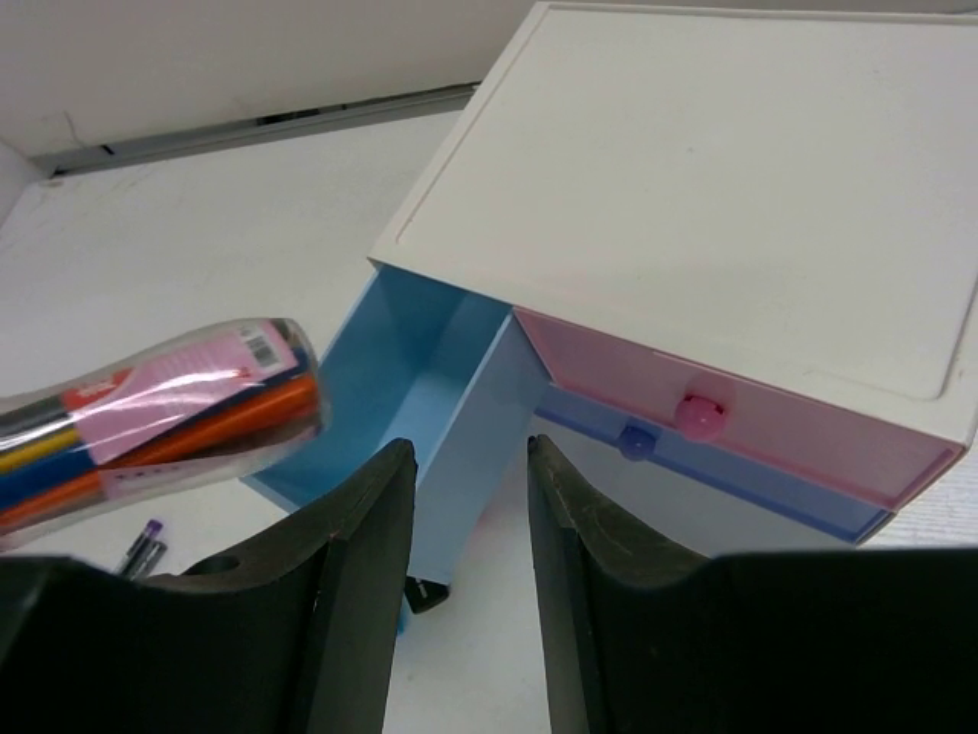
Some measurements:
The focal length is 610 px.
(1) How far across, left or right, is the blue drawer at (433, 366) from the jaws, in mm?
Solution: Left: 26 mm.
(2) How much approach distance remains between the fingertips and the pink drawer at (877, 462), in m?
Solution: 0.023 m.
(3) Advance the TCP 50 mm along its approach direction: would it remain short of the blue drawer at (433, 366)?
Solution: Yes.
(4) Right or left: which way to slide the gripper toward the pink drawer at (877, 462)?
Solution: Right.
